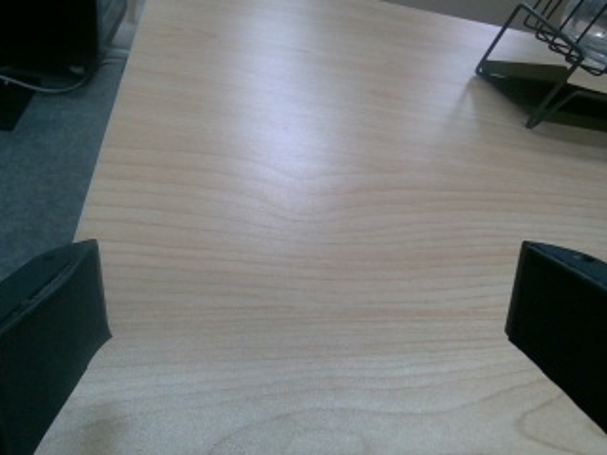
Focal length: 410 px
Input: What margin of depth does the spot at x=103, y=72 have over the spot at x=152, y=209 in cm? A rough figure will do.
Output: 120
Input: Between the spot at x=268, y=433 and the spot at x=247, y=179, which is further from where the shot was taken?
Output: spot at x=247, y=179
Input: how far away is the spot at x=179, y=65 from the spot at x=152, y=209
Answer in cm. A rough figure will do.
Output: 13
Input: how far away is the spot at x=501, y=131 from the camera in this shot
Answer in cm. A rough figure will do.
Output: 30
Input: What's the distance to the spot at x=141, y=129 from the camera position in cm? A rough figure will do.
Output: 20
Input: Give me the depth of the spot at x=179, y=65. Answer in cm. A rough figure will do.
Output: 25
